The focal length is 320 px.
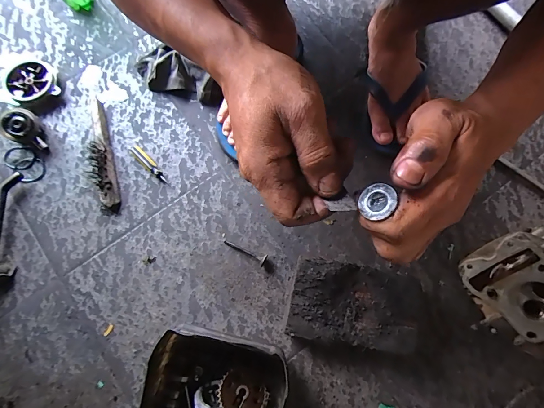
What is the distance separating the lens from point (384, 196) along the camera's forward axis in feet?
0.660

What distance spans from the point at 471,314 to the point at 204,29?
511 millimetres

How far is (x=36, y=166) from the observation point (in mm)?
520

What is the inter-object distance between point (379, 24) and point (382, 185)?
394 mm

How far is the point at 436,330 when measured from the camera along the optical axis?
18.29 inches

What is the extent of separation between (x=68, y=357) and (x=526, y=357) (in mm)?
648

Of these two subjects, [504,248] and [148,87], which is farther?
[148,87]

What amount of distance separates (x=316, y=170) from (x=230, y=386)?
0.352 m

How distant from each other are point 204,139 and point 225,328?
0.304 meters

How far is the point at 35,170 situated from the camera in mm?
519

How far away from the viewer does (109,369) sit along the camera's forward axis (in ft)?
1.484

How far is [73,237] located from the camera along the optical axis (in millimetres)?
495

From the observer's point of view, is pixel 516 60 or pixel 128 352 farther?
pixel 128 352

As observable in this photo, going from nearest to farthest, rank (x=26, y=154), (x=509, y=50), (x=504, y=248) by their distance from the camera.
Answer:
(x=509, y=50) → (x=504, y=248) → (x=26, y=154)

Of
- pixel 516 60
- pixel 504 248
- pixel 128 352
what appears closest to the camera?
pixel 516 60

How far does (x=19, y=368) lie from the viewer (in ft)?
1.485

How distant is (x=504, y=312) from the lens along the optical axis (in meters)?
0.408

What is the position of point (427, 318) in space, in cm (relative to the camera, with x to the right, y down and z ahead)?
(23.2, 17.0, 46.8)

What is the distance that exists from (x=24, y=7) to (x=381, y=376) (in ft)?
2.902

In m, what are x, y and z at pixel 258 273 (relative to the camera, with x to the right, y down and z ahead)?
(-0.021, 0.106, 0.484)

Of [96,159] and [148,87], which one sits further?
[148,87]

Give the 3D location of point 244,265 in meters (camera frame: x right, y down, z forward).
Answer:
(-0.043, 0.095, 0.488)

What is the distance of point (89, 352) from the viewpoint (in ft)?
1.498
